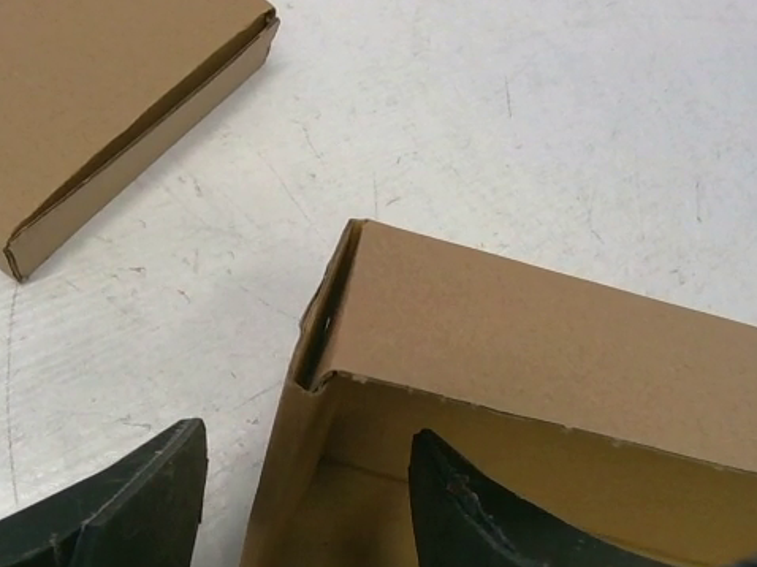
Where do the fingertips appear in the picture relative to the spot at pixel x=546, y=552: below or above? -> above
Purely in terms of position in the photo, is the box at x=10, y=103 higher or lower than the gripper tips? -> higher
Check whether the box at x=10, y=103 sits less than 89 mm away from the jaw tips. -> no
